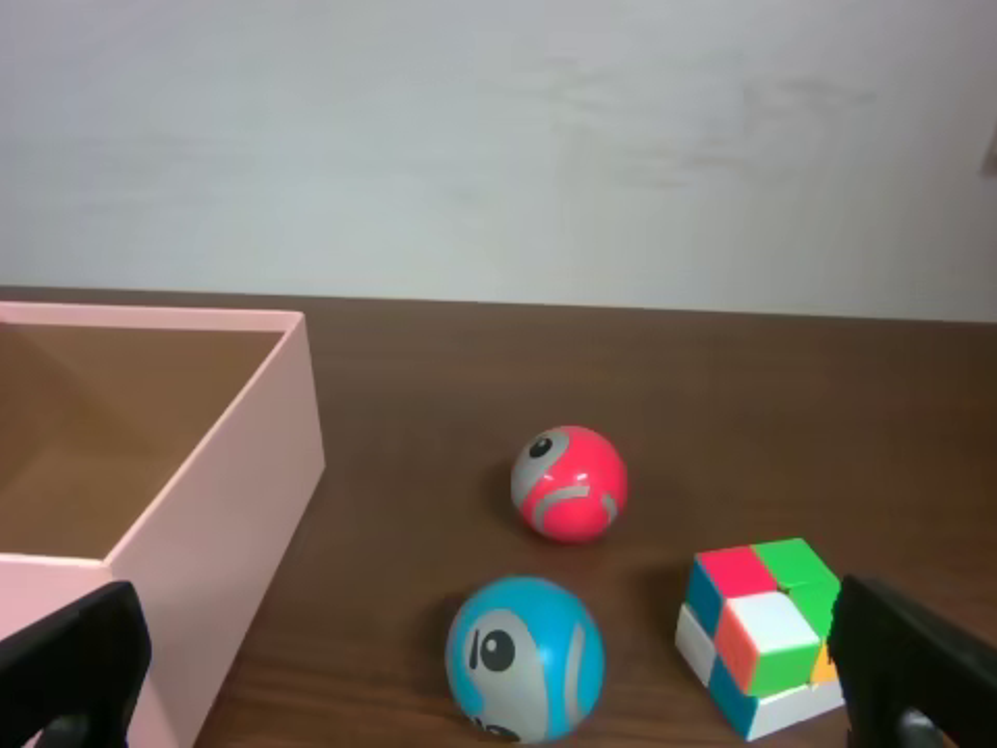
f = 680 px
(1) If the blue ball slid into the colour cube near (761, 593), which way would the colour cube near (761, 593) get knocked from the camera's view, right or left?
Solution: right
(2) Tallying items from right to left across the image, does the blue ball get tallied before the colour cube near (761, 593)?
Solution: no
